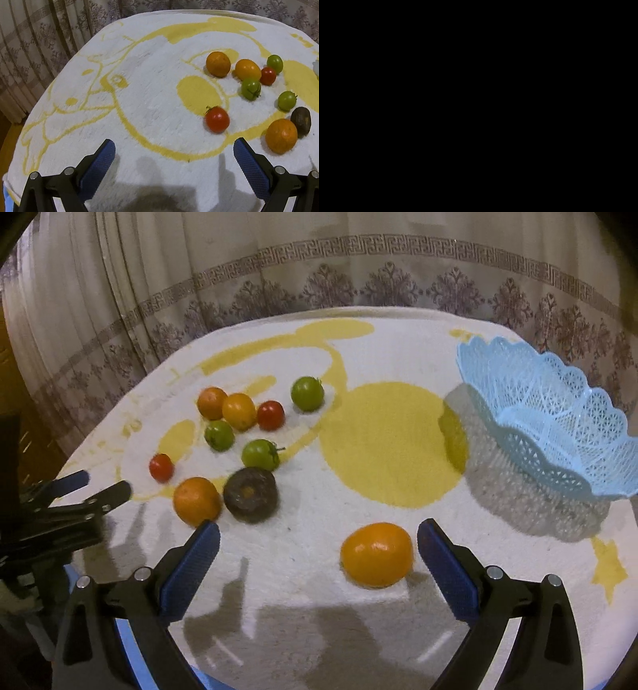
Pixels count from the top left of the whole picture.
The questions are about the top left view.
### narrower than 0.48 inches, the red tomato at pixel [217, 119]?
No

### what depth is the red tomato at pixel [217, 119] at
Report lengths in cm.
14 centimetres

